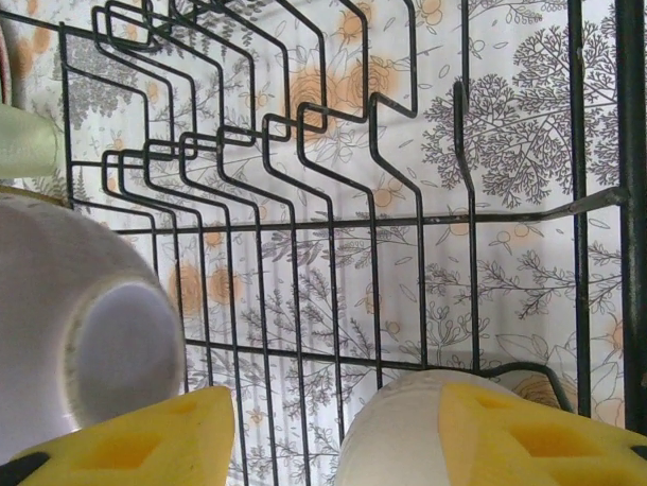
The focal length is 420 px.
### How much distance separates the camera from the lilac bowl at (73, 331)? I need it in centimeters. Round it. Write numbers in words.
Ten centimetres

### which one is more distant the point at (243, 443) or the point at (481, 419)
The point at (243, 443)

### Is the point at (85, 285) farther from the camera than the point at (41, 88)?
No

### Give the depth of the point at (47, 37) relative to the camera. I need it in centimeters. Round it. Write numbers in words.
Forty-one centimetres

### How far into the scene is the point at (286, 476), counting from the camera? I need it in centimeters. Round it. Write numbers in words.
Twenty-nine centimetres

